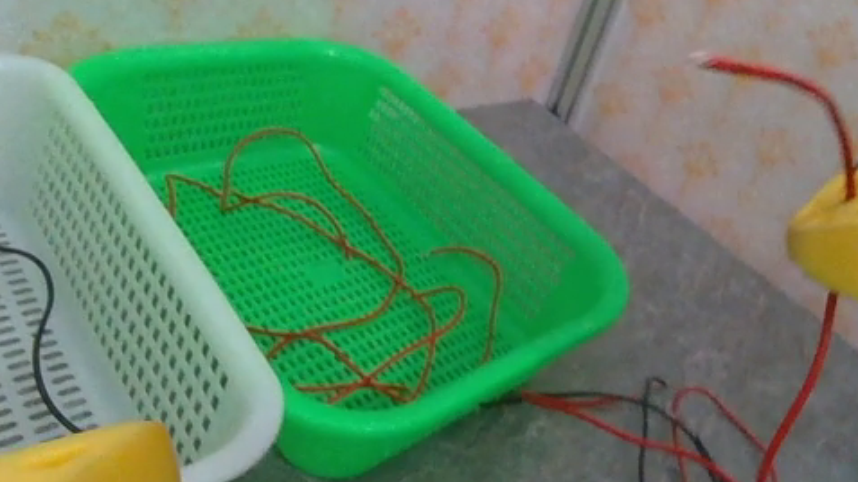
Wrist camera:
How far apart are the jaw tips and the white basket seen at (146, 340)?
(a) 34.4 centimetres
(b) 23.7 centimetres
a
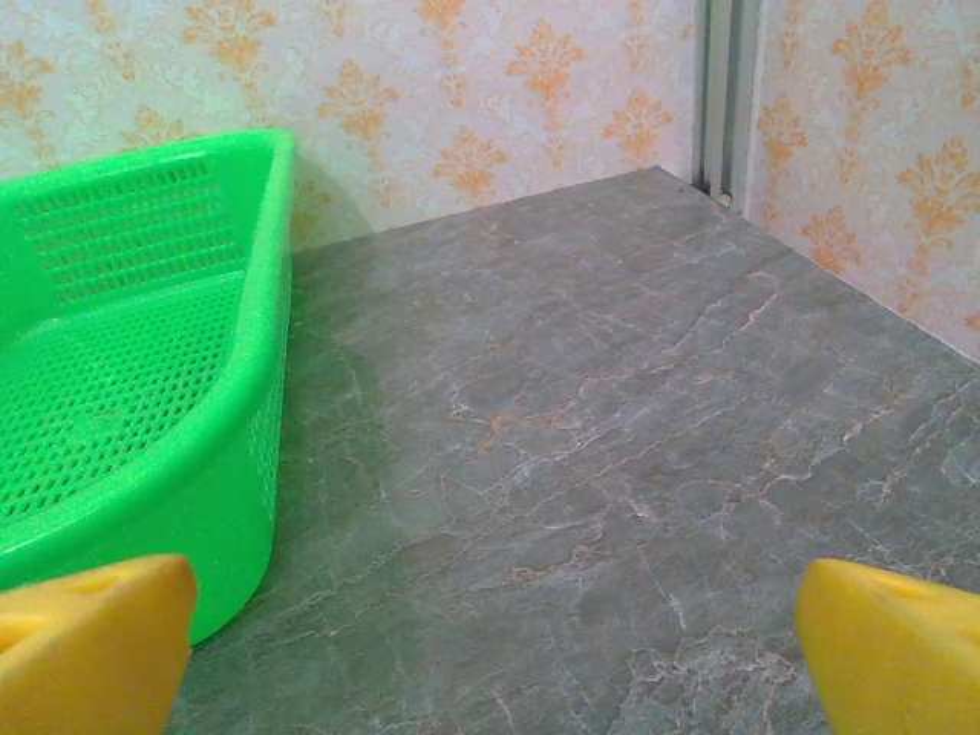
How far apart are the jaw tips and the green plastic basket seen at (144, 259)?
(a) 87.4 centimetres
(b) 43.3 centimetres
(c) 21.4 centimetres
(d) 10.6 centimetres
b
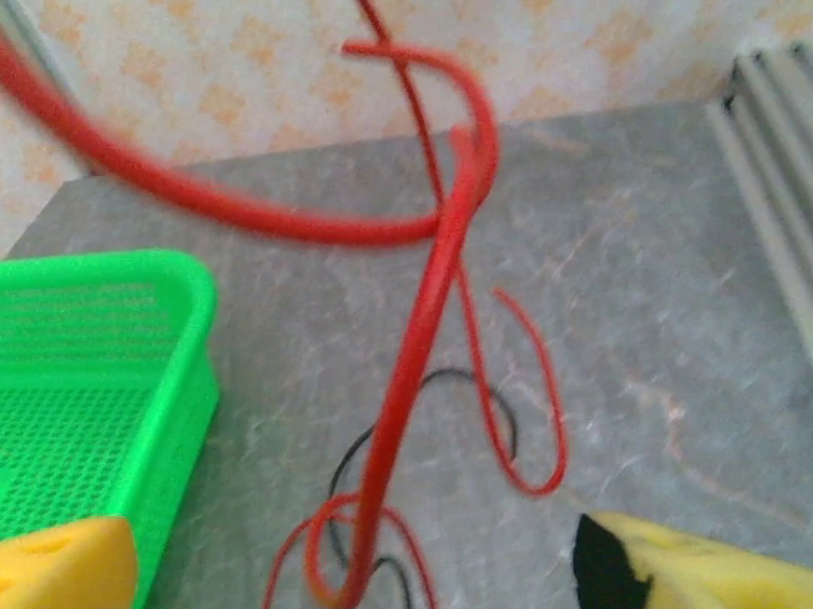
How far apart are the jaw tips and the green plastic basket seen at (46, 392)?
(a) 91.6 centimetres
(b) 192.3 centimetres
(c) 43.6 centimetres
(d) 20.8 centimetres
c
